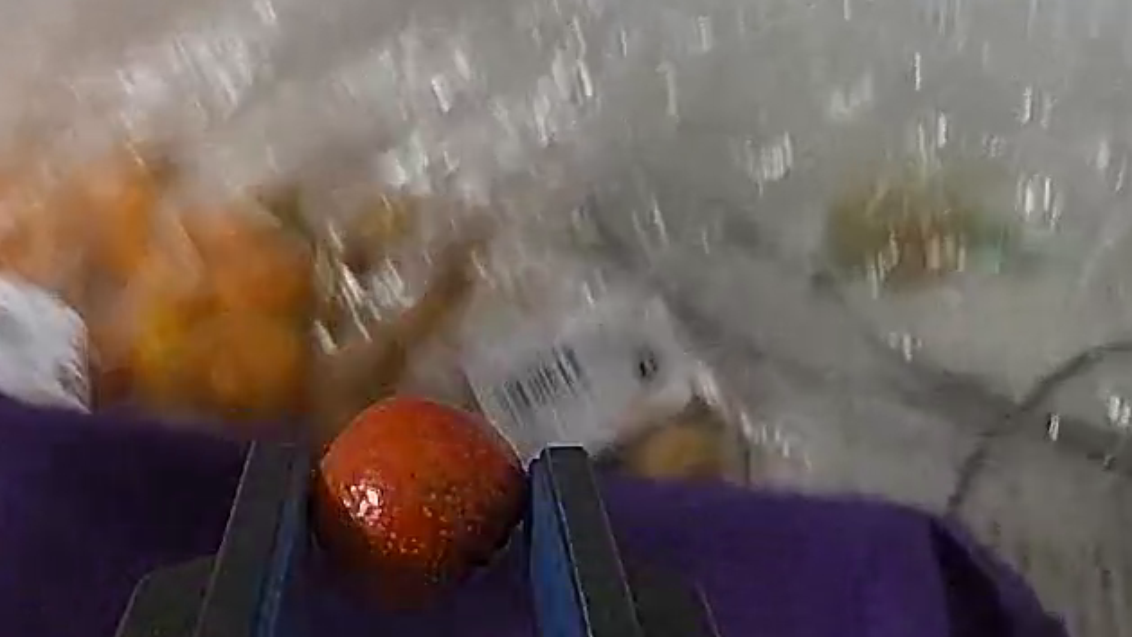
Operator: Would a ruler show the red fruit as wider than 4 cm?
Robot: no
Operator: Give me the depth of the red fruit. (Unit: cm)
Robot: 10.9 cm
